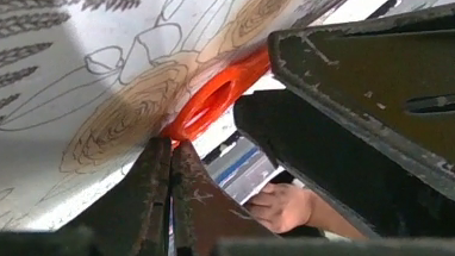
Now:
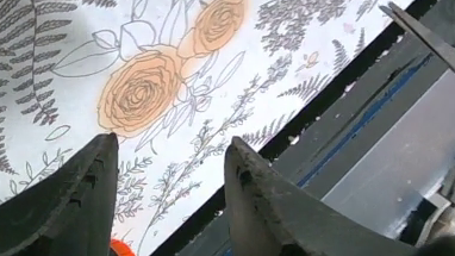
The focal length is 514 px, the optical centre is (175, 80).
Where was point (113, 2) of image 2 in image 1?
[137, 1]
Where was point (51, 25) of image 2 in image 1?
[10, 57]
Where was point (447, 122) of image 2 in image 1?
hidden
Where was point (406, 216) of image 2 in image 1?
hidden
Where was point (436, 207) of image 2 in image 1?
hidden
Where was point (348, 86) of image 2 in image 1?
hidden
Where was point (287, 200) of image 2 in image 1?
on the gripper
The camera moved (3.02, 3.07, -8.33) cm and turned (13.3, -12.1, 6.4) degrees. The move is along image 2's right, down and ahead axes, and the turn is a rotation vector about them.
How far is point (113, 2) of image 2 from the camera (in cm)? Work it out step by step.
Same point in image 1: (137, 1)
Lens distortion: small
Without the rotation = (137, 1) rotated by (-13.3, 12.1, -6.4) degrees = (244, 120)
Parallax in x = 244 - 113 = 131 px
Pixels from centre = 244 - 175 = 69 px
Depth = (focal length * move right - pixels from centre * move ahead) / parallax = (514 * 3.02 - 69 * (-8.33)) / 131 = (1552.28 - (-574.77)) / 131 = 2127.05 / 131 = 16.2 cm
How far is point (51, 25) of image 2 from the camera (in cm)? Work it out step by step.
Same point in image 1: (10, 57)
Lens distortion: small
Without the rotation = (10, 57) rotated by (-13.3, 12.1, -6.4) degrees = (127, 188)
Parallax in y = 188 - 25 = 163 px
Pixels from centre = 188 - 80 = 108 px
Depth = (focal length * move down - pixels from centre * move ahead) / parallax = (514 * 3.07 - 108 * (-8.33)) / 163 = (1577.98 - (-899.64)) / 163 = 2477.62 / 163 = 15.2 cm
